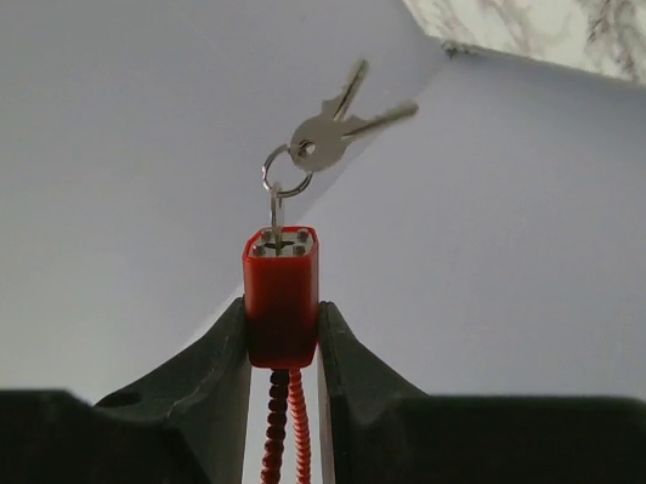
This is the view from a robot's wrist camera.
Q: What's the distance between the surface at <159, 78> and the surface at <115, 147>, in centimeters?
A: 11.2
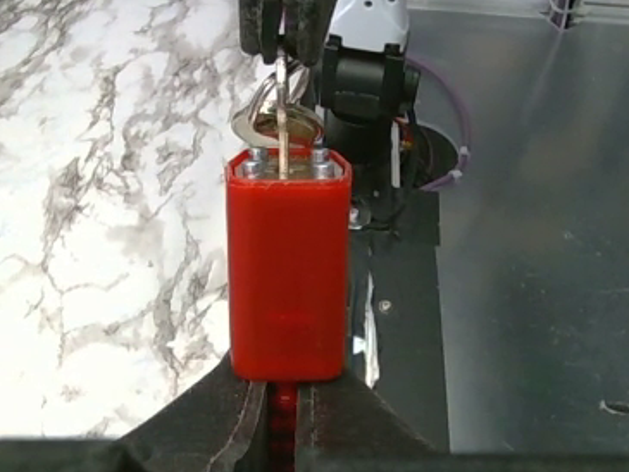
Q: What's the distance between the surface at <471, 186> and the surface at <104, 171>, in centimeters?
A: 35.8
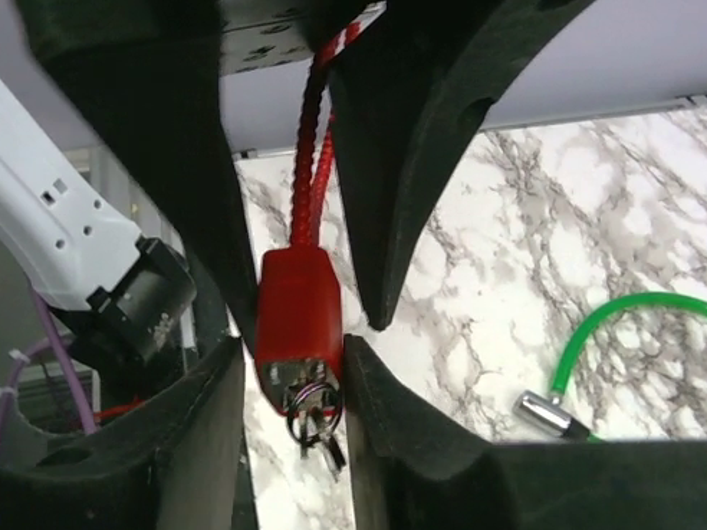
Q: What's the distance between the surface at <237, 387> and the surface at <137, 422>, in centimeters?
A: 3.1
